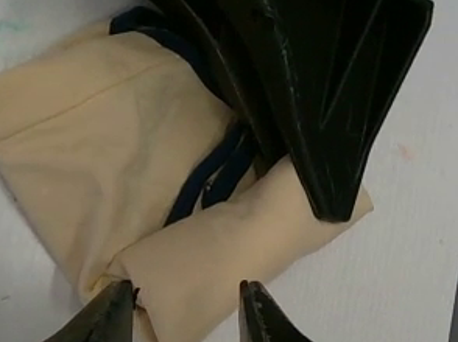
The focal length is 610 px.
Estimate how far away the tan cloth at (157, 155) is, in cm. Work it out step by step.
Physical size ≈ 7.8 cm
Edge pixels: (47, 246), (222, 103)
Size in the image = sqrt((222 - 47)^2 + (246 - 103)^2) = 226 px
Depth = focal length * physical size / size in the image = 610 * 7.8 / 226 = 21.1 cm
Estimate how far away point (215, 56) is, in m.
0.195
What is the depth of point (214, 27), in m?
0.189
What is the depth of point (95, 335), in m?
0.106
